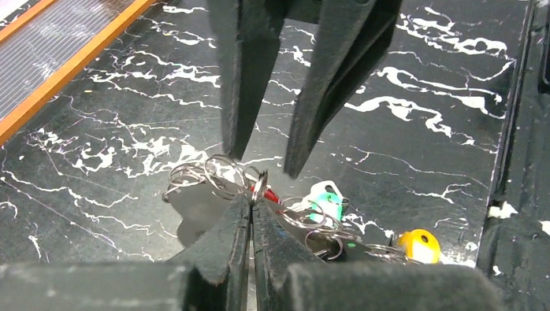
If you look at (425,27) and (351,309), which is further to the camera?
(425,27)

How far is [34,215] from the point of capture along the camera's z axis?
29.4 centimetres

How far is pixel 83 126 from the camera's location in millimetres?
353

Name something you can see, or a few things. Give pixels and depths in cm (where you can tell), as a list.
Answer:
- green tag [328, 204]: 26.0 cm
- thin silver ring [261, 183]

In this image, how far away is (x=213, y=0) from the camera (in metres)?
0.12

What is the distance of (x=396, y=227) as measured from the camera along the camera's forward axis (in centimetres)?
24.7

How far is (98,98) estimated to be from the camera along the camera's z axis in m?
0.38

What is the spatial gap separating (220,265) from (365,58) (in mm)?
115

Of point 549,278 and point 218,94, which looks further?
point 218,94

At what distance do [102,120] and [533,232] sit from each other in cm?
38.8

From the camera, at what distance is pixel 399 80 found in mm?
331

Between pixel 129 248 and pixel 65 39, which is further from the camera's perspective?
pixel 65 39

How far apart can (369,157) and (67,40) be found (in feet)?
1.35

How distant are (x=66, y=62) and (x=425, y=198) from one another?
1.322 feet

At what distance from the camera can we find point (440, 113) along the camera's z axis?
0.30 metres

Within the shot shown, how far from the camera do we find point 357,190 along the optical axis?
268 mm

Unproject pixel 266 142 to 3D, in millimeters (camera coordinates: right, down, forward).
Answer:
(-8, -11, 307)

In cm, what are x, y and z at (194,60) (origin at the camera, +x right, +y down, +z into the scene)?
(-9.4, -11.1, 39.3)
